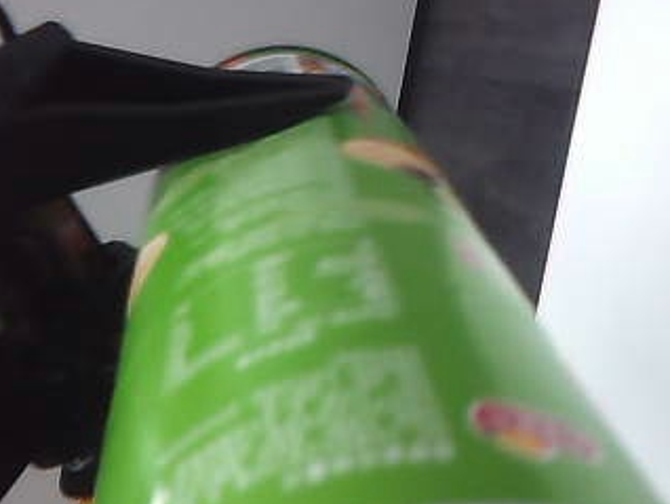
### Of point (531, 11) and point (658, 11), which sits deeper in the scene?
Point (531, 11).

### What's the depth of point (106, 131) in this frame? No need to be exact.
Approximately 21cm.

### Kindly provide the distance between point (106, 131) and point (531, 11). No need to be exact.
Approximately 209cm.

